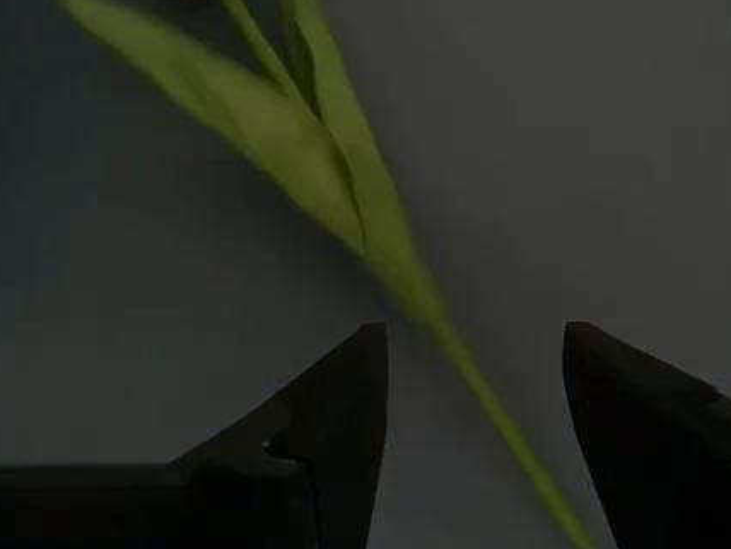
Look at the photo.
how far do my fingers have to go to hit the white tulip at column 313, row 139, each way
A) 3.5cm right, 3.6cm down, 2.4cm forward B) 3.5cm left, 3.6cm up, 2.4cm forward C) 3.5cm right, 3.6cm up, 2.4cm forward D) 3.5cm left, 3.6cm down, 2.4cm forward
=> B
